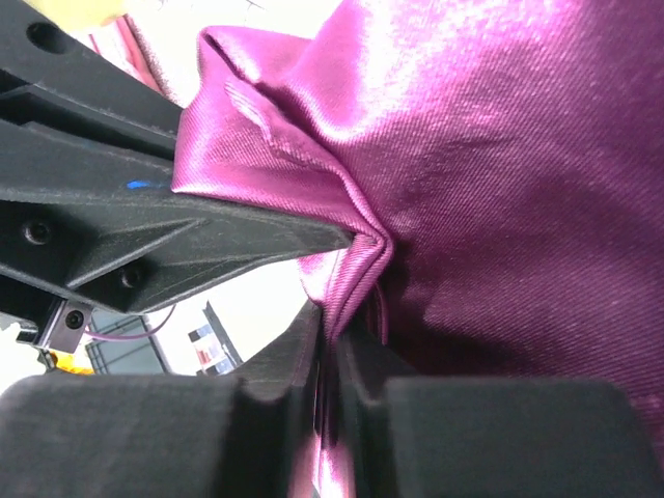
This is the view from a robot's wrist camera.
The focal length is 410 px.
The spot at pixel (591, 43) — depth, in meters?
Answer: 0.053 metres
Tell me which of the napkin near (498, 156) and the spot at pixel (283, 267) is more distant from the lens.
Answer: the spot at pixel (283, 267)
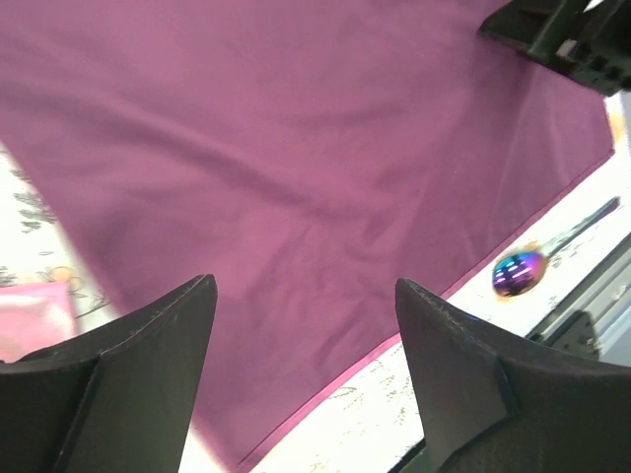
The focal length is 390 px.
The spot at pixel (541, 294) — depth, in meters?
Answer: 0.386 metres
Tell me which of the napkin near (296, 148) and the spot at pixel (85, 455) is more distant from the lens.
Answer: the napkin near (296, 148)
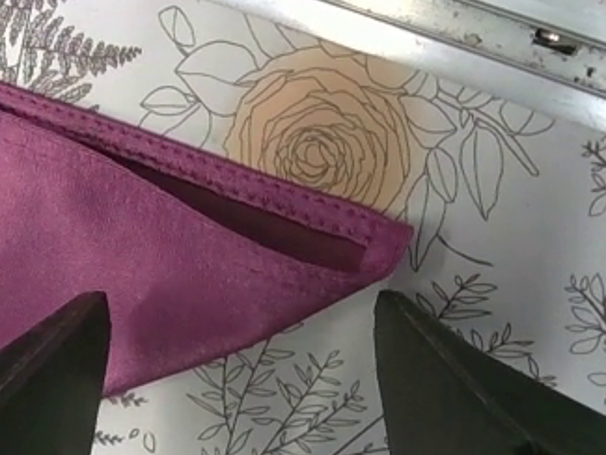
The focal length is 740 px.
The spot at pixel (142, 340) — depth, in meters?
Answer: 0.166 metres
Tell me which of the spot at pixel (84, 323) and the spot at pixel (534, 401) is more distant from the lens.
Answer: the spot at pixel (84, 323)
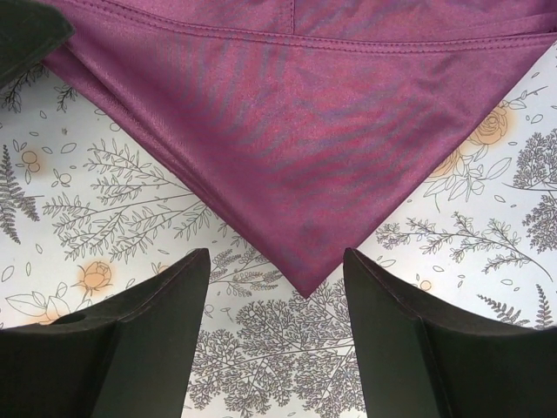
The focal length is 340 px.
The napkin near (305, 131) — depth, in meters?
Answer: 0.213 metres
